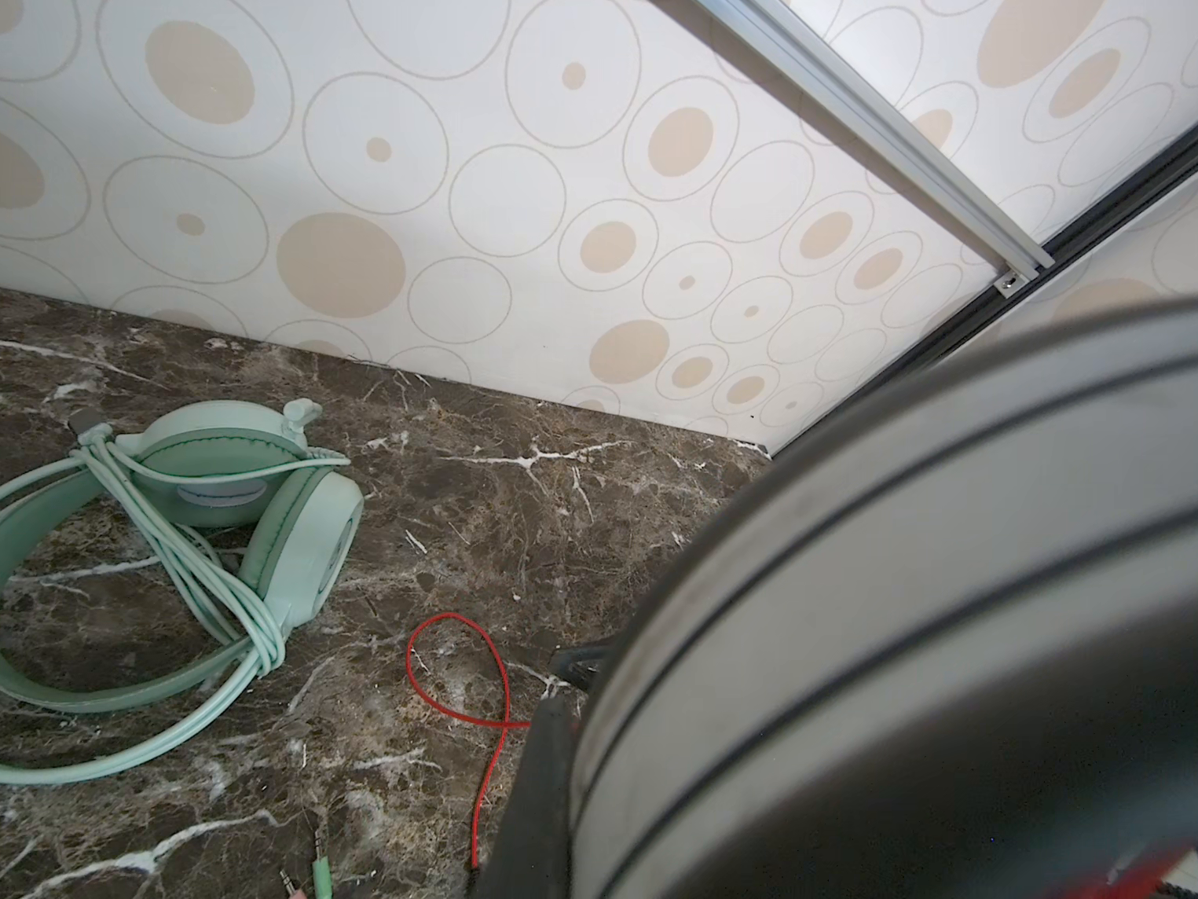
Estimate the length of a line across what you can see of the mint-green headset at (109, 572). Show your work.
True span: about 17.7 cm
Edges: (26, 474), (225, 708)
Apparent span = sqrt((225 - 26)^2 + (708 - 474)^2) = 307 px
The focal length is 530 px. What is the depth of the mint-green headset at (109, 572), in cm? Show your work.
Distance = focal length * true span / apparent span = 530 * 17.7 / 307 = 30.6 cm
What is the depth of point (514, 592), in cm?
49.4
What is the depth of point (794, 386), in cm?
80.5
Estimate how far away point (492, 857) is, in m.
0.062
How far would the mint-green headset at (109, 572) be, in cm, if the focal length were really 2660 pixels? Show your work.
Distance = focal length * true span / apparent span = 2660 * 17.7 / 307 = 153.4 cm
